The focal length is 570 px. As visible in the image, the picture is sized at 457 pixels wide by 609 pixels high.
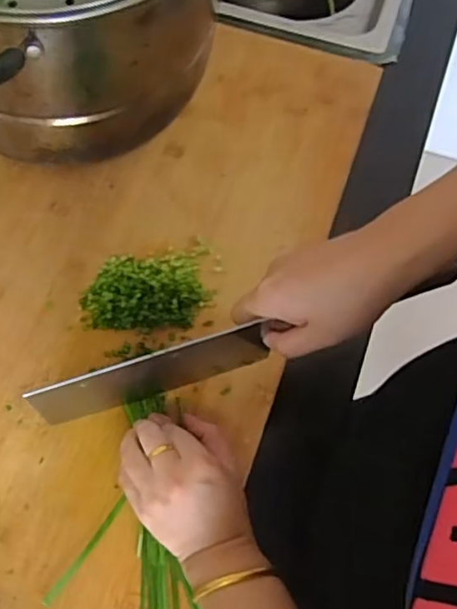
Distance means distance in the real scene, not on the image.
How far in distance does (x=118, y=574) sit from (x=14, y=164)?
0.372 m

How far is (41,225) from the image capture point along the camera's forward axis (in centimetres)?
50.3

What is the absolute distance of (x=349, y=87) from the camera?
621 mm

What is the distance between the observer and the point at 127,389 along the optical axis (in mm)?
447

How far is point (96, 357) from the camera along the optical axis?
0.458 meters

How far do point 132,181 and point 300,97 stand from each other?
0.188 meters

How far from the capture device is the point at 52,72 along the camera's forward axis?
1.354 ft

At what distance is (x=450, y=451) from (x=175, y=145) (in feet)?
1.382

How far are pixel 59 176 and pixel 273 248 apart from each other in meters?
0.206

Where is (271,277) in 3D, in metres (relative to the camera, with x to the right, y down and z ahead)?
(0.021, -0.014, 0.379)

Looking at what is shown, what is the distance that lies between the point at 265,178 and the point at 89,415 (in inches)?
10.91

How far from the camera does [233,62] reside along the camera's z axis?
61.5 centimetres

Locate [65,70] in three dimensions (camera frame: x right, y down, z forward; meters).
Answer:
(-0.121, -0.163, 0.413)

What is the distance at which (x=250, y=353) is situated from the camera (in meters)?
0.466

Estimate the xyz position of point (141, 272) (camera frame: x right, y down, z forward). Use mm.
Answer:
(-79, -24, 483)

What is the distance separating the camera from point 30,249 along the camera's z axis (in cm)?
49.1

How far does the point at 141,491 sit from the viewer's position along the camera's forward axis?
371 mm
